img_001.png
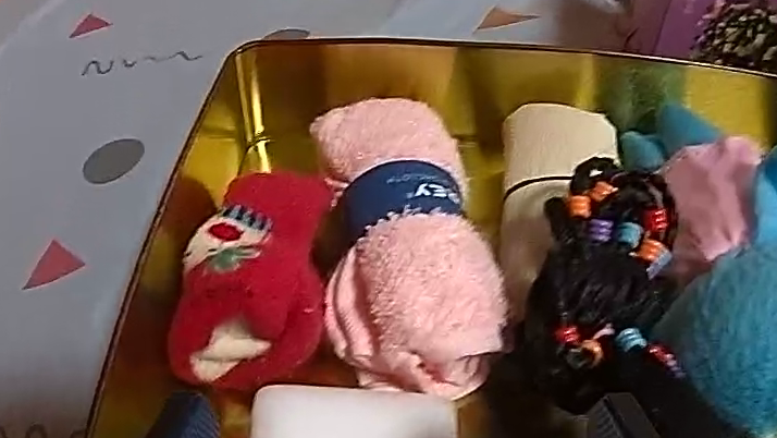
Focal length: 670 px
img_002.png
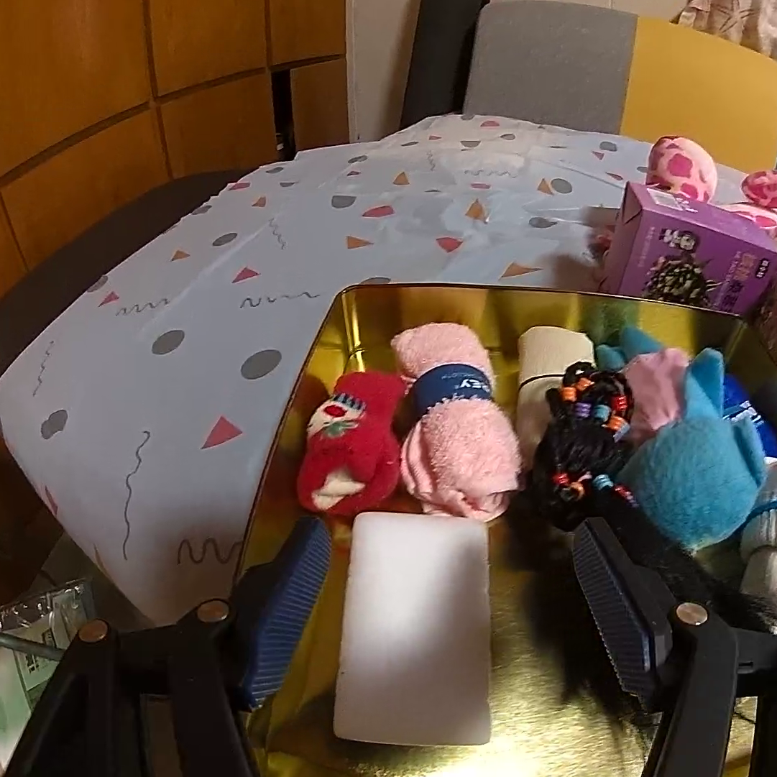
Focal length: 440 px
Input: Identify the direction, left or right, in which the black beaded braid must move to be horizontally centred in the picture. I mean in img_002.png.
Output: Left.
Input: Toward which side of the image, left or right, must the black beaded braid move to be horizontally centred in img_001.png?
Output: Left.
